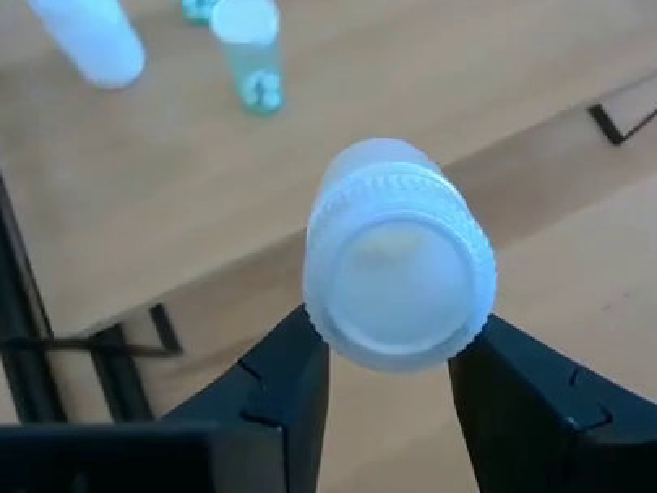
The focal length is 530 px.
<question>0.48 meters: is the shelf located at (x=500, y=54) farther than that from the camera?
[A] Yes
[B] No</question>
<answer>B</answer>
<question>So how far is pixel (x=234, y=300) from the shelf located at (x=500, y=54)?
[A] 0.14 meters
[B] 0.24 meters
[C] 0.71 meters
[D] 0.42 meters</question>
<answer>B</answer>
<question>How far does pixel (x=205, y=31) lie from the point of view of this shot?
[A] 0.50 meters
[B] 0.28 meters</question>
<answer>B</answer>
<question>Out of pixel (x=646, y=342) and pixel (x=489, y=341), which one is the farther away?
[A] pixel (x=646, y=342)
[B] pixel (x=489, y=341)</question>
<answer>A</answer>
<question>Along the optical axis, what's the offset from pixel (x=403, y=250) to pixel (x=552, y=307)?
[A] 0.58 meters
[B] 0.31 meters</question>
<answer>B</answer>
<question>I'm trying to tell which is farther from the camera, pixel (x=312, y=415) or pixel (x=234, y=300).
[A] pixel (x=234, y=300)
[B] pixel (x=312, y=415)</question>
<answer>A</answer>
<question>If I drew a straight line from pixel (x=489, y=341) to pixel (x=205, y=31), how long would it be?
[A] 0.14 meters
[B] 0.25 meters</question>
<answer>B</answer>
